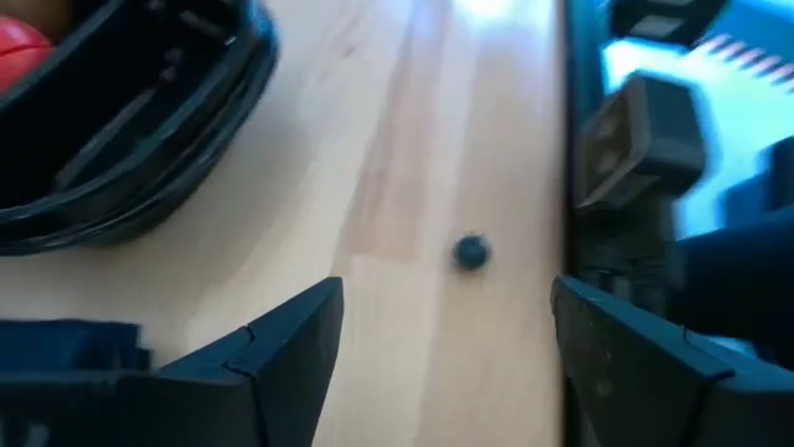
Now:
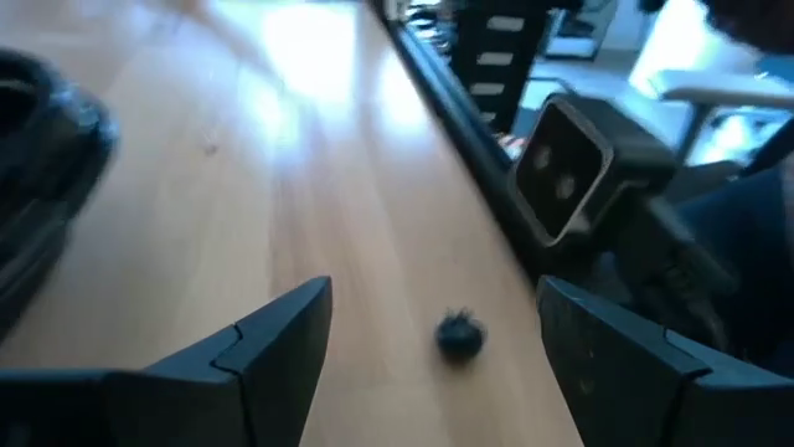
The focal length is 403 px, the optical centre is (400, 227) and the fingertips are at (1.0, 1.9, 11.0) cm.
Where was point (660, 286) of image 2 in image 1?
[634, 267]
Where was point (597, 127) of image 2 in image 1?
[649, 118]
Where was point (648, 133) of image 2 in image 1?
[698, 135]
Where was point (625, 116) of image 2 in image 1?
[695, 111]
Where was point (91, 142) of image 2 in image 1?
[265, 45]
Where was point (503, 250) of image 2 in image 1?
[551, 193]
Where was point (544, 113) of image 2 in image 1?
[622, 87]
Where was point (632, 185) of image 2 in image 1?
[656, 179]
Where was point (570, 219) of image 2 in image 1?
[595, 190]
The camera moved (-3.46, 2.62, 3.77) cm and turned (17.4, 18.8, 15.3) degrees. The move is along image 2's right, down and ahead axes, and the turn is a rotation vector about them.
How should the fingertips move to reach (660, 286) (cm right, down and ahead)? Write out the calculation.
Match in image 1: (634, 267)
Lens distortion: small
Corrected for the turn = (634, 267) rotated by (-17.4, -18.8, -15.3) degrees = (507, 340)
Parallax in x = 507 - 660 = -153 px
Pixels from centre = 507 - 400 = 107 px
Depth = (focal length * move right - pixels from centre * move ahead) / parallax = (403 * (-3.46) - 107 * 3.77) / (-153) = (-1394.38 - 403.39) / (-153) = -1797.77 / (-153) = 11.8 cm
Right of the camera = (x - centre x) * depth / focal length = (660 - 400) * 11.8 / 403 = 7.6 cm
Down from the camera = (y - centre y) * depth / focal length = (286 - 227) * 11.8 / 403 = 1.7 cm
Offset = (right, down, depth) - fingertips = (7.6, 1.7, 11.8) - (1.0, 1.9, 11.0) = (6.6, -0.2, 0.8) cm
Would closing now pinch that exact spot? no
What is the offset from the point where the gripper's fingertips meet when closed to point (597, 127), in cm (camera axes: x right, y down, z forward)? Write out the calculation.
Match in image 1: (649, 118)
Lens distortion: small
Corrected for the turn = (649, 118) rotated by (-17.4, -18.8, -15.3) degrees = (471, 212)
Parallax in x = 471 - 597 = -126 px
Pixels from centre = 471 - 400 = 71 px
Depth = (focal length * move right - pixels from centre * move ahead) / parallax = (403 * (-3.46) - 71 * 3.77) / (-126) = (-1394.38 - 267.67) / (-126) = -1662.05 / (-126) = 13.2 cm
Right of the camera = (x - centre x) * depth / focal length = (597 - 400) * 13.2 / 403 = 6.5 cm
Down from the camera = (y - centre y) * depth / focal length = (127 - 227) * 13.2 / 403 = -3.3 cm
Offset = (right, down, depth) - fingertips = (6.5, -3.3, 13.2) - (1.0, 1.9, 11.0) = (5.5, -5.2, 2.2) cm
Would closing now pinch that exact spot? no
